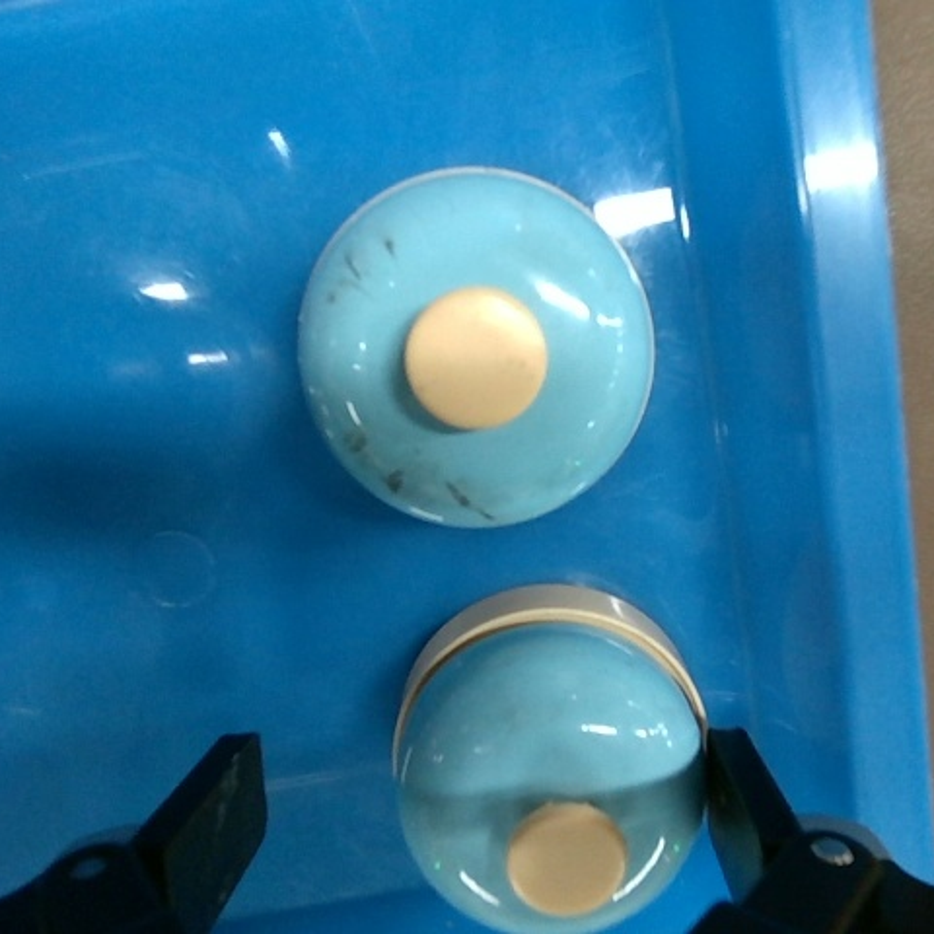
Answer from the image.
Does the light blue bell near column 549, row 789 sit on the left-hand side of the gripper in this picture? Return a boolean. false
